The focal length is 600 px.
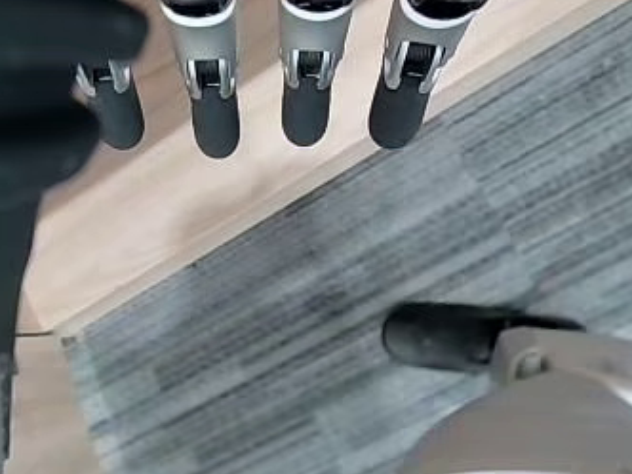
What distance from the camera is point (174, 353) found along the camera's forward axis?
25.73 inches

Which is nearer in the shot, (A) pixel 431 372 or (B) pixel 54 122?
(B) pixel 54 122

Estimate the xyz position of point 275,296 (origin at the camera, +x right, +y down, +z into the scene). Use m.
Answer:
(-0.043, 0.063, 0.648)

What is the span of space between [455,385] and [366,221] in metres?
0.183

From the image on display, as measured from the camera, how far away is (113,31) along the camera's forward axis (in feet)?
0.201

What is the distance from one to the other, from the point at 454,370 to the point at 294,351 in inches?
6.11

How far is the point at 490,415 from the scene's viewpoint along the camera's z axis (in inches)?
10.18

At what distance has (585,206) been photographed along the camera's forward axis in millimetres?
622

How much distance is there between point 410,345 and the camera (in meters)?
0.615

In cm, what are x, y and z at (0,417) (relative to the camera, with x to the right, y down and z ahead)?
(-4.3, 2.5, 7.5)

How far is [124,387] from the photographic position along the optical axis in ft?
2.150

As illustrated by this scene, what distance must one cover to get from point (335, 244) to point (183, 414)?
25.0cm

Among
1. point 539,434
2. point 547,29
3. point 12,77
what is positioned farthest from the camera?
point 547,29

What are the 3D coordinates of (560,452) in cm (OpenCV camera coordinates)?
(7.6, 6.9, 20.7)

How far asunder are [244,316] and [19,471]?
274mm

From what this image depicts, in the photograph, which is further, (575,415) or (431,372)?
(431,372)

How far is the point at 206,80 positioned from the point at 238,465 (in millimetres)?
555

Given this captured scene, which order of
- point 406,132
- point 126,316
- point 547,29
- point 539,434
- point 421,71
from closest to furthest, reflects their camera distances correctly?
point 421,71 < point 406,132 < point 539,434 < point 547,29 < point 126,316

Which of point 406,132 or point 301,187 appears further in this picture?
point 301,187

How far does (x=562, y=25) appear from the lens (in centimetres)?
59.9

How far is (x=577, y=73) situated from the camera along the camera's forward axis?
25.04 inches

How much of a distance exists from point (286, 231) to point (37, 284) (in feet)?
0.918

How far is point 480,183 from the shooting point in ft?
2.087
